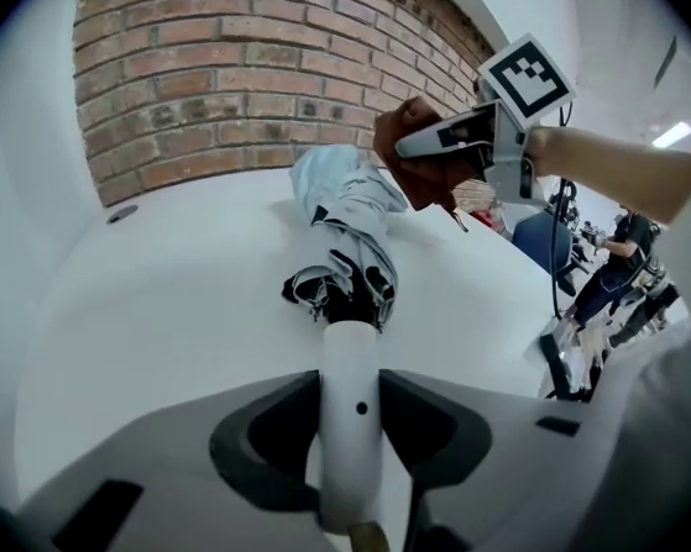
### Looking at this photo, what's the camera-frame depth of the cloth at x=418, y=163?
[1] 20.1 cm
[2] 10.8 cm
[1] 20.1 cm

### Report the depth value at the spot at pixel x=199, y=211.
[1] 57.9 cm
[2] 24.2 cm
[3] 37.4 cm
[2] 24.2 cm

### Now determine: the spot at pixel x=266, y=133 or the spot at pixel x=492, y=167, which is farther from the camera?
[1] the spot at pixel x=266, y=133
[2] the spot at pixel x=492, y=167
[1] the spot at pixel x=266, y=133

